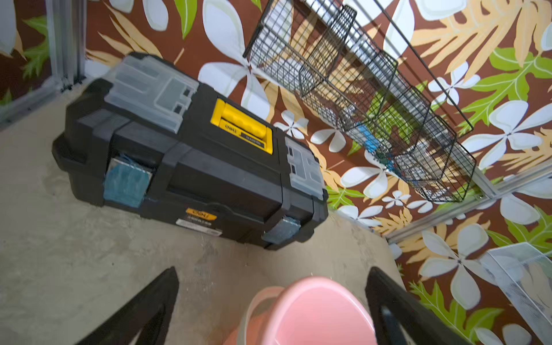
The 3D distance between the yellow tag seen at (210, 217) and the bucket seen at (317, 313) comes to 21.5 centimetres.
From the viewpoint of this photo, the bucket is 26.9 centimetres away.
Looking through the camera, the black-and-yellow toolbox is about 23.7 centimetres away.
